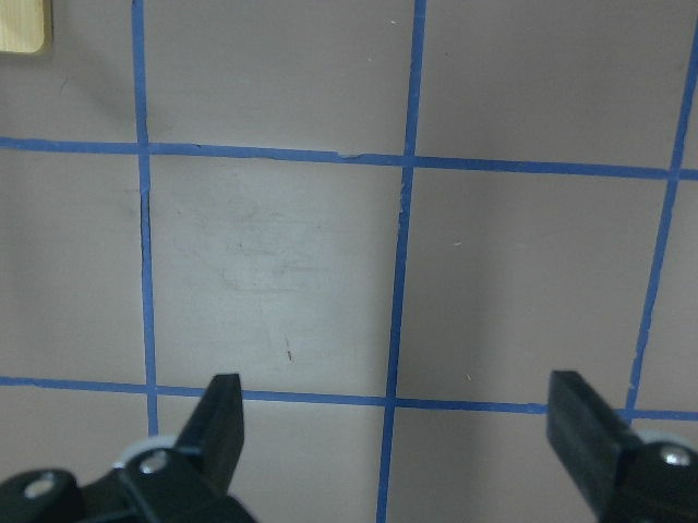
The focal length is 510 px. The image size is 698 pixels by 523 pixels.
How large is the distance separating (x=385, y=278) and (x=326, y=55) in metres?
0.205

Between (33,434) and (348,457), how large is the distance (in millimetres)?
322

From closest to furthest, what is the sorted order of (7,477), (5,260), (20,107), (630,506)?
1. (630,506)
2. (20,107)
3. (5,260)
4. (7,477)

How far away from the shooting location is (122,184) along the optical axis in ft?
1.518

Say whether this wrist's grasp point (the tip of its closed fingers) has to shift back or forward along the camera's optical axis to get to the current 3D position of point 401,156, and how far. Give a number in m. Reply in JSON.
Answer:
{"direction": "forward", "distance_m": 0.296}

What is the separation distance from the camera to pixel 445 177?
0.458 metres

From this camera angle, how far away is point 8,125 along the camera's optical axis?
0.452 m

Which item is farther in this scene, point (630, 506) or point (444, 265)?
point (444, 265)

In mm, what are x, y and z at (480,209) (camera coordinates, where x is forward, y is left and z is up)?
(464, -111, 46)

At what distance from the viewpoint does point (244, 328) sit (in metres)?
0.491

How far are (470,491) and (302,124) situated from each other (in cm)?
40.4

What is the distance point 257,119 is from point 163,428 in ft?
1.055

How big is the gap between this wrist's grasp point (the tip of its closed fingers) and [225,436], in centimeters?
5.6

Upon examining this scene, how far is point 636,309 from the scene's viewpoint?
1.586 feet

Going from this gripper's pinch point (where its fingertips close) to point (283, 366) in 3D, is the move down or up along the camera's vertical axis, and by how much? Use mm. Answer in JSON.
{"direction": "down", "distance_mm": 66}

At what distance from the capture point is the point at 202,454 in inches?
4.30

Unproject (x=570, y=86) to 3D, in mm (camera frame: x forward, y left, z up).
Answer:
(441, -184, 150)

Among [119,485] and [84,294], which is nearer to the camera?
[119,485]

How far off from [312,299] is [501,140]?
22.5 cm

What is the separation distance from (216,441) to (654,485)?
0.090 metres

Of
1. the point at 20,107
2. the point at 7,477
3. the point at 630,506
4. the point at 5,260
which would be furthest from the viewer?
the point at 7,477

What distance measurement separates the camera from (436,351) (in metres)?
0.495

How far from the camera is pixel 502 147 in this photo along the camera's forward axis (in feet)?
1.484

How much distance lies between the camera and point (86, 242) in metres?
0.474

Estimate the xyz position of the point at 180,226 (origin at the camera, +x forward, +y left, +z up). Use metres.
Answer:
(0.470, 0.163, 0.031)

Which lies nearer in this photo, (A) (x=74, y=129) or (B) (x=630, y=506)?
(B) (x=630, y=506)

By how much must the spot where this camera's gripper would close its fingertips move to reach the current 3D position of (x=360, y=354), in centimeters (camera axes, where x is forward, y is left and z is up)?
(33.7, 0.9, -5.4)
